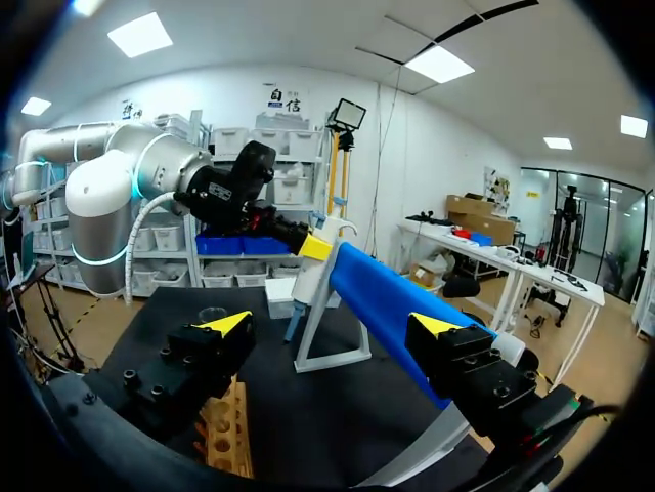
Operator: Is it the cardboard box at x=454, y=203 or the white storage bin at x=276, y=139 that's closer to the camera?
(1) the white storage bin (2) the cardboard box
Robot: (1)
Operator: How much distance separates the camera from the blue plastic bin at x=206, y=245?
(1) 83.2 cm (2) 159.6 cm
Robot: (2)
